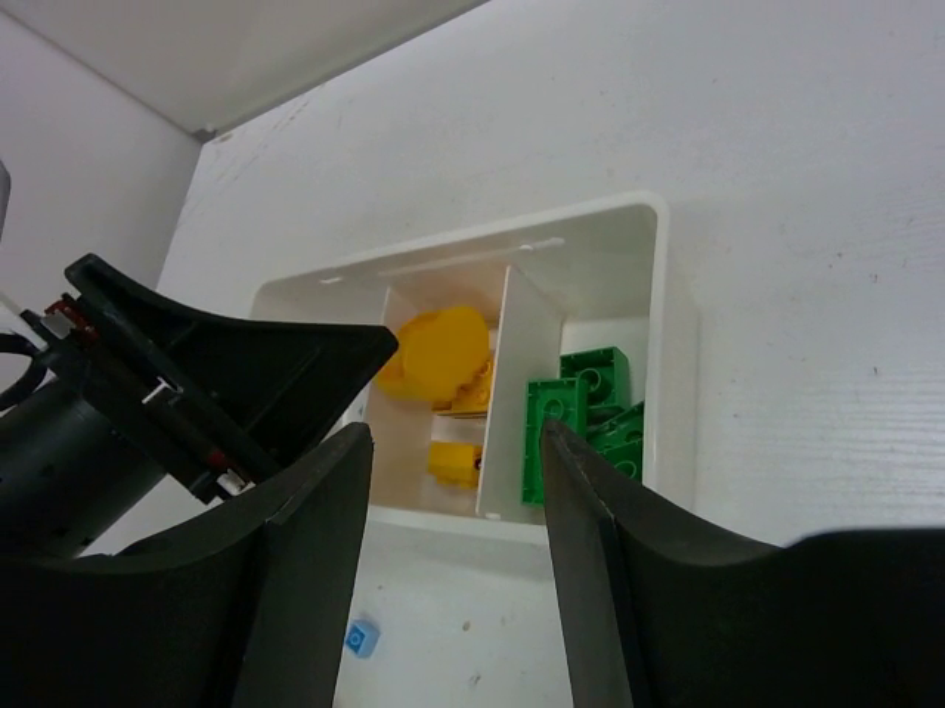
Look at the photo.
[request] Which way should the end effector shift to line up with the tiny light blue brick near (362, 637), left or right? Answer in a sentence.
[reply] To reach the tiny light blue brick near (362, 637), the hand has to go left.
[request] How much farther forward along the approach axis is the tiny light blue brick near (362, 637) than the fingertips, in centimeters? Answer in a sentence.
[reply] Along the tool axis, the tiny light blue brick near (362, 637) sits beyond the tool tip by 1.5 centimeters.
